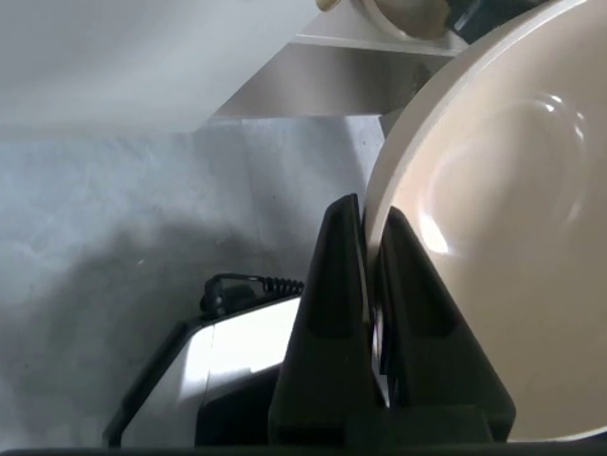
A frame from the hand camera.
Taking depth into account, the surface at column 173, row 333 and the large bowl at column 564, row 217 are 0.483 metres apart.
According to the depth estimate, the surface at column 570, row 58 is 0.142 metres from the camera.
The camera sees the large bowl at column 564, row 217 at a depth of 0.181 metres.
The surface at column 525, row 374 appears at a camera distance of 0.167 metres.
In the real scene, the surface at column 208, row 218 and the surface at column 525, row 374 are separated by 0.663 metres, point to point.
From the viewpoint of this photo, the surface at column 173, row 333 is 0.543 metres away.
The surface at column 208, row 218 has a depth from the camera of 0.768 metres.
